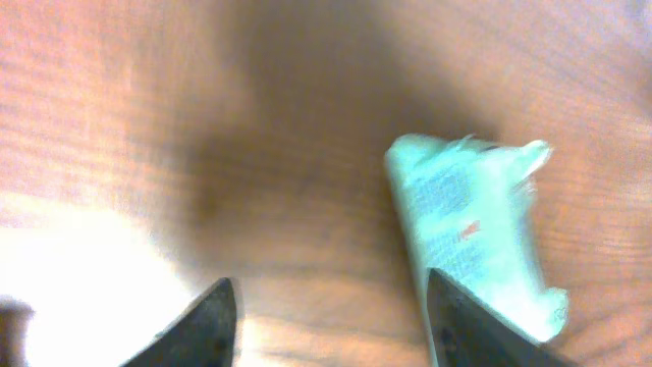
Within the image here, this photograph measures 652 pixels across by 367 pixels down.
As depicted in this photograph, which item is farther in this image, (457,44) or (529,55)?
(529,55)

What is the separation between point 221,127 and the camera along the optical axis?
145 mm

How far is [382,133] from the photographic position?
0.174 m

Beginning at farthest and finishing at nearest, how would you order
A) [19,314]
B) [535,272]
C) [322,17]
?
[535,272] → [322,17] → [19,314]

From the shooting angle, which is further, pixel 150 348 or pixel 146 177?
pixel 146 177

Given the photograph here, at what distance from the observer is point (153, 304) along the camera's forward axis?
133 millimetres

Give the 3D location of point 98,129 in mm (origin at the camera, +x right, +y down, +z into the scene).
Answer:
(-88, -20, 129)

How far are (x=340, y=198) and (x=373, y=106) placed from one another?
51mm

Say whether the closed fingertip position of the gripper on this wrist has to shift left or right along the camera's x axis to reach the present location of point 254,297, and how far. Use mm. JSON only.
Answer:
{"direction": "left", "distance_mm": 31}

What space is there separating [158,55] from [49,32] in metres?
0.038

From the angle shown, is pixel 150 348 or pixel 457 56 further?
pixel 457 56

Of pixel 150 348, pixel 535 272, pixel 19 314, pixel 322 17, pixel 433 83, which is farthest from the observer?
pixel 535 272

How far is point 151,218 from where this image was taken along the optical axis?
134 mm

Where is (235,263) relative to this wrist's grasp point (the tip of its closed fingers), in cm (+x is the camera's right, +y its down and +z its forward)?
(-3.8, 0.1, 5.1)

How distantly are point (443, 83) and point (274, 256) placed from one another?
0.441ft

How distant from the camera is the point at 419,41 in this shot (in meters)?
0.184

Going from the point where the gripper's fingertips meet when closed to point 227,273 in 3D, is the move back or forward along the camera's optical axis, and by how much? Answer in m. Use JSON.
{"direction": "forward", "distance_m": 0.049}

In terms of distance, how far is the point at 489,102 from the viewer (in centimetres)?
20.1

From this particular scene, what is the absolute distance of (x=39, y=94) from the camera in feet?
0.402

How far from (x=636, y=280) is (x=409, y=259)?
0.206m

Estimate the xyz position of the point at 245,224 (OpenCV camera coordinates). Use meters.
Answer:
(-0.035, 0.019, 0.147)

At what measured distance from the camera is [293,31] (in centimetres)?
15.9

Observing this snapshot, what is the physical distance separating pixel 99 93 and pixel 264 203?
79 mm

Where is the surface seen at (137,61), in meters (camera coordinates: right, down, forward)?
(-0.076, -0.049, 0.134)

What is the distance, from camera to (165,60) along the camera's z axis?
0.138 metres

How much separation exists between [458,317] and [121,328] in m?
0.127

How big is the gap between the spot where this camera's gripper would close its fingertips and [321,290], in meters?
0.066
